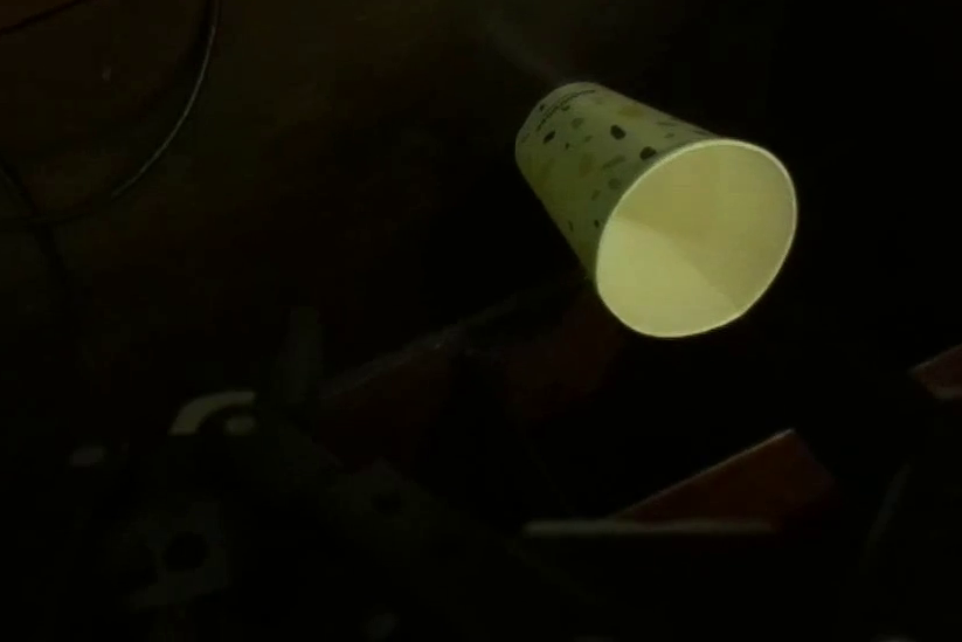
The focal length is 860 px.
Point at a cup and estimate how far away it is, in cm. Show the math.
Pixel: (669, 199)
Opposite edges: (521, 171), (779, 270)
Size in pixels = √((779 - 521)² + (270 - 171)²) = 276 px
True size ≈ 11.5 cm
Depth = focal length × true size / size in pixels = 860 × 11.5 / 276 = 35.8 cm
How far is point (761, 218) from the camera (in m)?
0.34
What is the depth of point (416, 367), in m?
0.45
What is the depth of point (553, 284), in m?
0.45
